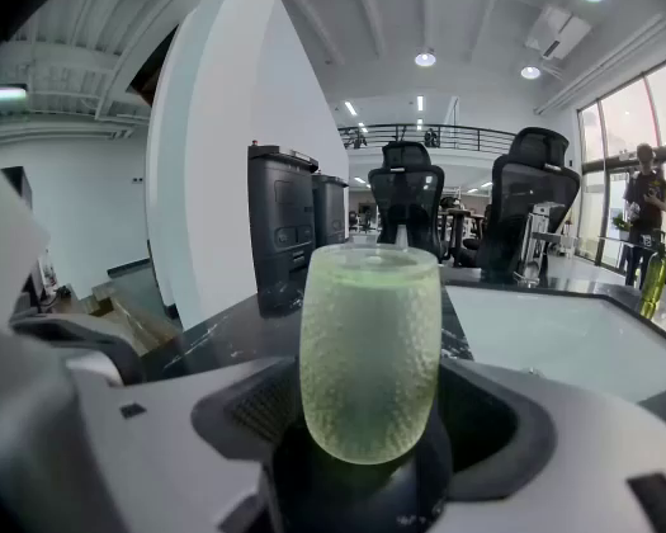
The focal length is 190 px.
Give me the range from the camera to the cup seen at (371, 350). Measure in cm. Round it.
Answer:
Approximately 6 centimetres.
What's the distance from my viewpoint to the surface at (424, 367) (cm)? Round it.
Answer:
Approximately 7 centimetres.
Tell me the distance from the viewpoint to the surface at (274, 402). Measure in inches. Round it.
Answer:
Approximately 3 inches.
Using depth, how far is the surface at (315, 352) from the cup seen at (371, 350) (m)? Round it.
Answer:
Approximately 0.02 metres.
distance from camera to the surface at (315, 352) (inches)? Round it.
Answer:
Approximately 3 inches.
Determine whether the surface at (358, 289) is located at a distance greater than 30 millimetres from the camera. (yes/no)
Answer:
Yes.
